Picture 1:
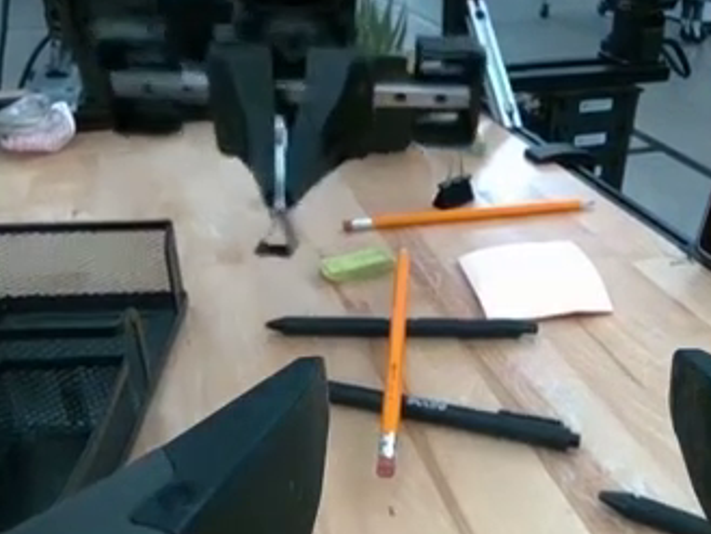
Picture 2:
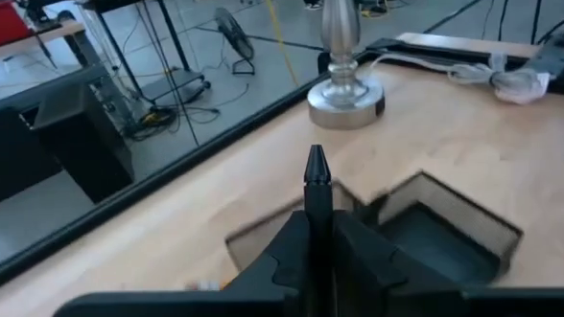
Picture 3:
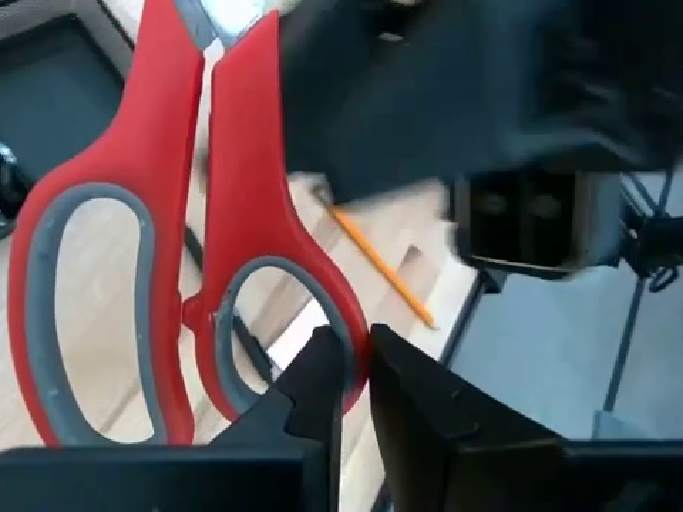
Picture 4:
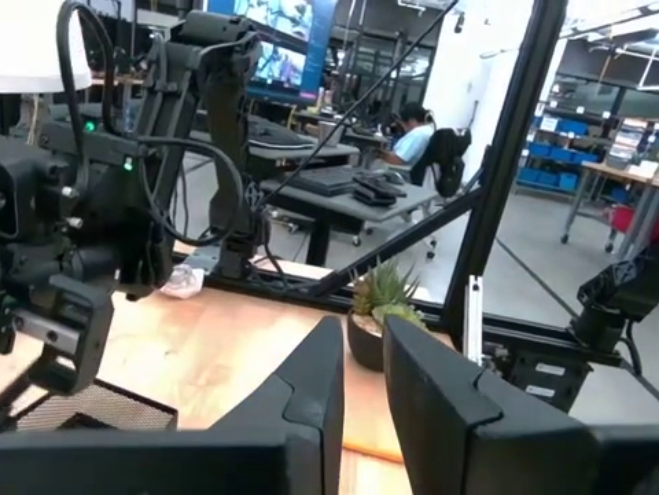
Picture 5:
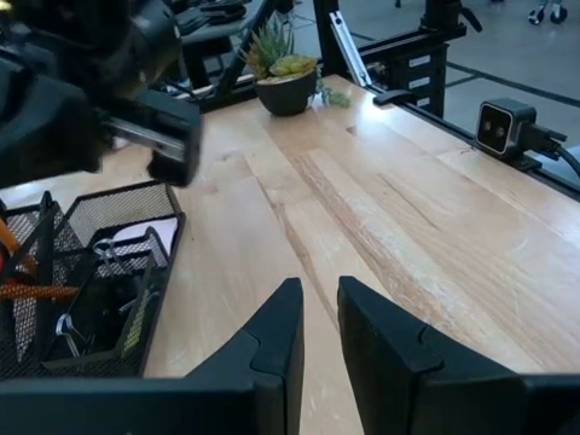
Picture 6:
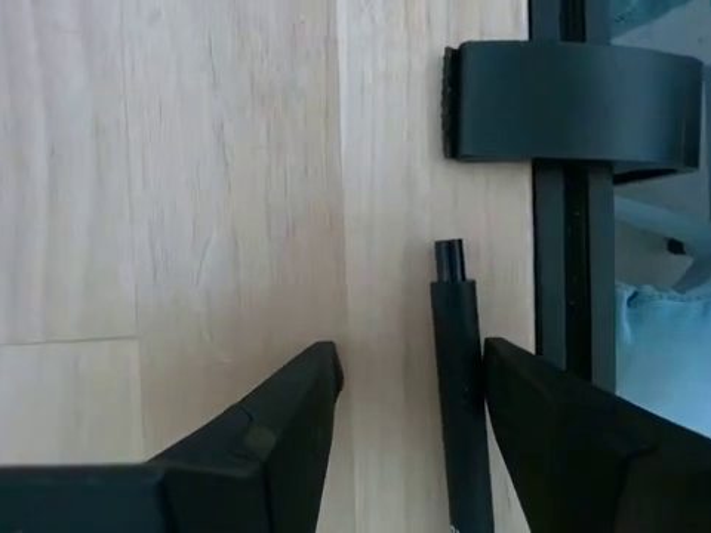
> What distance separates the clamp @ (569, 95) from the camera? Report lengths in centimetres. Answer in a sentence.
The distance between the lens and the clamp @ (569, 95) is 8.5 cm.
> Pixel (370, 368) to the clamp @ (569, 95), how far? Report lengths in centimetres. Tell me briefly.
distance from pixel (370, 368) to the clamp @ (569, 95) is roughly 6.2 cm
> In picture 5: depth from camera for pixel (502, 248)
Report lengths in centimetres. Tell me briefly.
Pixel (502, 248) sits 30.4 cm from the camera.
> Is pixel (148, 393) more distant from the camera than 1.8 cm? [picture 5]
yes
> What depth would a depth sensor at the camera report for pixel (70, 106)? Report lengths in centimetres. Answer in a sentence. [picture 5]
Seen from the camera, pixel (70, 106) lies at a depth of 21.2 cm.
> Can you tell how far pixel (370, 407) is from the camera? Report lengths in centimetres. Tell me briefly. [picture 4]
Along the camera's viewing axis, pixel (370, 407) is 50.4 cm out.
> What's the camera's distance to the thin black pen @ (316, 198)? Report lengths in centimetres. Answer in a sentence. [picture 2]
The thin black pen @ (316, 198) has a depth from the camera of 10.7 cm.
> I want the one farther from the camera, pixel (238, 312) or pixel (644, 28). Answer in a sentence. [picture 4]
Of pixel (238, 312) and pixel (644, 28), the more remote from the camera is pixel (644, 28).
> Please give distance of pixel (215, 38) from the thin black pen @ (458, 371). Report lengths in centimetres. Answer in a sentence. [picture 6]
The real-world distance between pixel (215, 38) and the thin black pen @ (458, 371) is approximately 7.7 cm.
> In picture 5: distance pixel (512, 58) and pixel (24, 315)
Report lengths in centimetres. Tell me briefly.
Pixel (512, 58) and pixel (24, 315) are 384.5 cm apart.
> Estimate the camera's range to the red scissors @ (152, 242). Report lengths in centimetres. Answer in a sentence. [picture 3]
The red scissors @ (152, 242) lie at roughly 9.0 cm from the camera.
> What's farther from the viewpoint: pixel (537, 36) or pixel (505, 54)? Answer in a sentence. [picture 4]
Of pixel (537, 36) and pixel (505, 54), the more remote from the camera is pixel (505, 54).
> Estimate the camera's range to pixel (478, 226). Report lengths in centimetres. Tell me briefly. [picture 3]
From the lens, pixel (478, 226) is about 17.6 cm away.
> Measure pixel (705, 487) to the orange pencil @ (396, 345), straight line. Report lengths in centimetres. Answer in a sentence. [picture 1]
The straight-line distance between pixel (705, 487) and the orange pencil @ (396, 345) is 25.8 cm.
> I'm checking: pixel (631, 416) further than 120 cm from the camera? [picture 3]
yes
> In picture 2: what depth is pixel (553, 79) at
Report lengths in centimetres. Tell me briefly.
The depth of pixel (553, 79) is 44.9 cm.
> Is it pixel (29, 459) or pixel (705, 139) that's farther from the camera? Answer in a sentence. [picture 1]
Of pixel (29, 459) and pixel (705, 139), the one sitting further away is pixel (705, 139).
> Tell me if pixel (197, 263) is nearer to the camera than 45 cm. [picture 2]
yes
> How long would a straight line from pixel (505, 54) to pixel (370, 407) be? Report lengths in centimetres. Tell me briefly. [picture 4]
The distance from pixel (505, 54) to pixel (370, 407) is 479.5 cm.
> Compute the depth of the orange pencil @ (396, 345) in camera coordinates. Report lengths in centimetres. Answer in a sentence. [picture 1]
The distance between the lens and the orange pencil @ (396, 345) is 34.8 cm.
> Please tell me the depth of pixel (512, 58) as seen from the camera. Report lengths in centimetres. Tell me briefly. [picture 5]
The camera sees pixel (512, 58) at a depth of 323.8 cm.
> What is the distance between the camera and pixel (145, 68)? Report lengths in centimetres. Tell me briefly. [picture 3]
Judging by eye, pixel (145, 68) is 8.4 cm from the camera.
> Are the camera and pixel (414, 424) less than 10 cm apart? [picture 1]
no
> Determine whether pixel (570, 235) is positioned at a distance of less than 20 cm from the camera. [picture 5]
no
